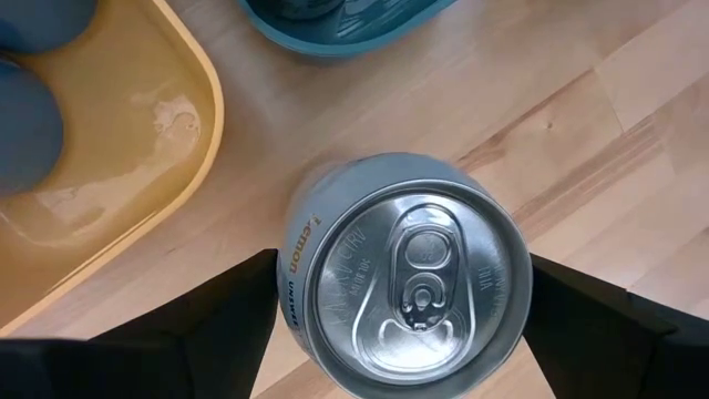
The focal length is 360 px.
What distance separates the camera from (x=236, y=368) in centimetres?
7.8

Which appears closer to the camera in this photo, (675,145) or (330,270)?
(330,270)

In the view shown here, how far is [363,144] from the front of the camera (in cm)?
19.4

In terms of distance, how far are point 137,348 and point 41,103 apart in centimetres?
15.7

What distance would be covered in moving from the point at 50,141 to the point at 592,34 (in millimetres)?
286

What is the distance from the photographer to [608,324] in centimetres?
6.6

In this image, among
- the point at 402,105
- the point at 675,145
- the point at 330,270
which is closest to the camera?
the point at 330,270

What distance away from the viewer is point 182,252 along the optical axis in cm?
18.6

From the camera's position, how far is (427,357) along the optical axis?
0.084m

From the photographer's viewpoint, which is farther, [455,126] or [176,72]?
[455,126]

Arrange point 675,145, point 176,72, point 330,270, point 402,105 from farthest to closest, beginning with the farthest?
1. point 675,145
2. point 402,105
3. point 176,72
4. point 330,270

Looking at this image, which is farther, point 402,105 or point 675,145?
point 675,145

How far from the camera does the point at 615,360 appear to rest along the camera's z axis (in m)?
0.065

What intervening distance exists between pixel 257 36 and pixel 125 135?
80 mm

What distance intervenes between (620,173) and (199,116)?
0.250 m

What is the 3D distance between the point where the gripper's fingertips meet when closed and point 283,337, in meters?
0.121

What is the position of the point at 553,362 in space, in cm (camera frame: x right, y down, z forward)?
(4.5, 3.7, 8.3)

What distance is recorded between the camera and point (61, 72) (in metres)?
0.163

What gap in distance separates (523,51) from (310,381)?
226 mm

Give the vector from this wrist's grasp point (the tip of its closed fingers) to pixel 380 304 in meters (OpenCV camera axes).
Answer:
(-0.005, 0.004, -0.029)

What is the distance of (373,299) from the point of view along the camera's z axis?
8.1 centimetres

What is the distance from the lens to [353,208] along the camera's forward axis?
77mm

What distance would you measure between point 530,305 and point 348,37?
0.151 metres

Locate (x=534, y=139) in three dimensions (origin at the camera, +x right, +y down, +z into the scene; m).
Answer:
(0.104, -0.038, 0.211)

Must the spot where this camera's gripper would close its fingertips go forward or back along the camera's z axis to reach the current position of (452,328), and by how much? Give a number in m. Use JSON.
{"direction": "back", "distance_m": 0.025}

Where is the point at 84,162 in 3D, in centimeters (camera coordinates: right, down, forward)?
(-13.1, -2.0, 17.0)

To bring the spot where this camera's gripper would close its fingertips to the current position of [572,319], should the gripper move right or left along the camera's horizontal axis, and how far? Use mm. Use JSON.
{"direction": "right", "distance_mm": 35}
